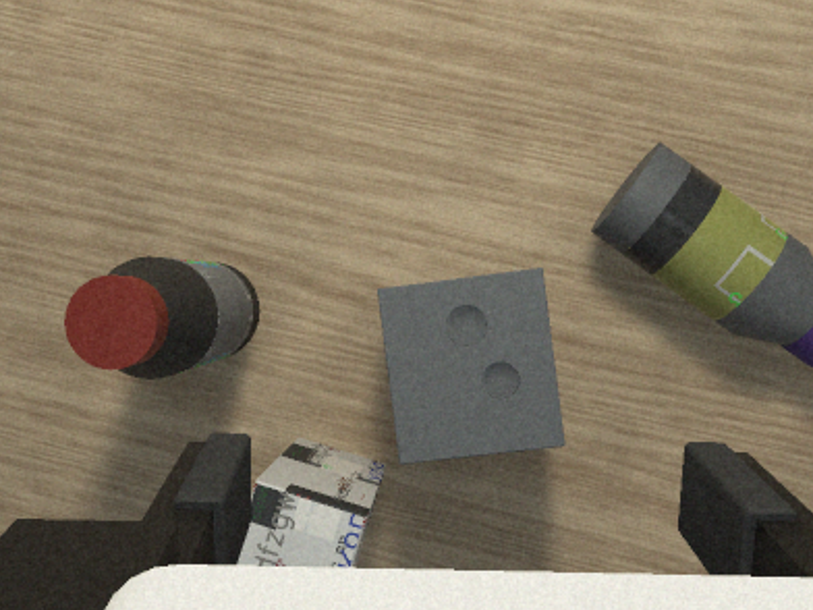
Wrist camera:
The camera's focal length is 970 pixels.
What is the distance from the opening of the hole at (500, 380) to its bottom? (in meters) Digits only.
0.003

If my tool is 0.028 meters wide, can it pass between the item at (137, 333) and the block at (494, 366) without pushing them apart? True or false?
true

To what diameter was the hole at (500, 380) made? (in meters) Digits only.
0.014

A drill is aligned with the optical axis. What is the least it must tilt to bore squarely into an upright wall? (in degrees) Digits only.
87

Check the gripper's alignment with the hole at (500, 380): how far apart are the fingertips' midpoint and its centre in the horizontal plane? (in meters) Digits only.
0.016

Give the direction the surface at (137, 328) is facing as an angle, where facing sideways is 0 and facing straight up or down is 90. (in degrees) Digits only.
90

